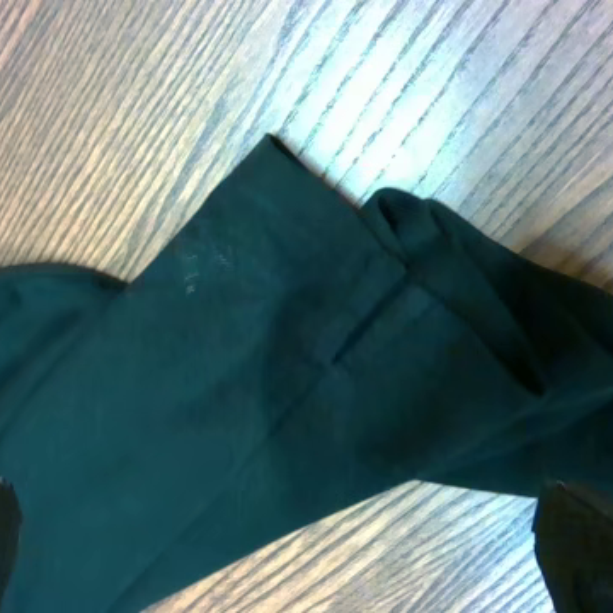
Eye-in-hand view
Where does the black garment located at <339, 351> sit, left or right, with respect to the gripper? right
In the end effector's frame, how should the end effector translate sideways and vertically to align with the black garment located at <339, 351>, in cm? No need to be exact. right 2 / down 3
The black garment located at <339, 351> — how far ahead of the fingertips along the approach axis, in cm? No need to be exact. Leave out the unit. 11
